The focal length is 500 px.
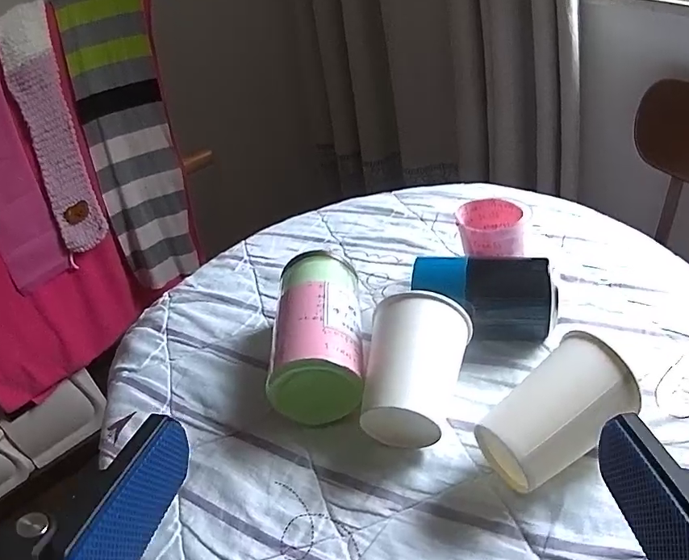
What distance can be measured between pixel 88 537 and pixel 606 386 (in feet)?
0.848

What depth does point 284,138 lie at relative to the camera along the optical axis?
60.74 inches

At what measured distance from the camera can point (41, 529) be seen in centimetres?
6.7

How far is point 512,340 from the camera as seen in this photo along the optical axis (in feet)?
1.212

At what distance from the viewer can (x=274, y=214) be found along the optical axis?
161.0 centimetres

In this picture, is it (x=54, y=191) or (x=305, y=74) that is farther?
(x=305, y=74)

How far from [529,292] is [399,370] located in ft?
0.389

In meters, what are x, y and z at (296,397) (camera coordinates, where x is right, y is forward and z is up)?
(-0.033, 0.325, -0.078)

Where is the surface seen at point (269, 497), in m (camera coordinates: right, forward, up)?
(-0.050, 0.293, -0.138)

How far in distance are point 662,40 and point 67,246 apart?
125.2 cm

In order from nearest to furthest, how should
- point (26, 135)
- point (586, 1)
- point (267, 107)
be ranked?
point (586, 1) < point (26, 135) < point (267, 107)

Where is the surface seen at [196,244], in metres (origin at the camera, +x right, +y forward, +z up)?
(-0.365, 1.185, 0.085)

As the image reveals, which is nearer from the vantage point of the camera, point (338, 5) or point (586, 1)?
point (586, 1)

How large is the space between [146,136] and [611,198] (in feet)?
3.335

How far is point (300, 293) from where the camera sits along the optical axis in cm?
36.6

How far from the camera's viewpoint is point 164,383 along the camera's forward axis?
1.307 feet

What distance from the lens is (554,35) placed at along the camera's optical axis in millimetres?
764

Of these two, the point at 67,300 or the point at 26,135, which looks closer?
the point at 26,135

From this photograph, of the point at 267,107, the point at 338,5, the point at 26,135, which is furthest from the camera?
the point at 267,107

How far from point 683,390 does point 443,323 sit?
0.185 meters

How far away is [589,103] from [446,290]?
74.0cm

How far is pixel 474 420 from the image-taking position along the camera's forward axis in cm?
31.7

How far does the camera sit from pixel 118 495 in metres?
0.081
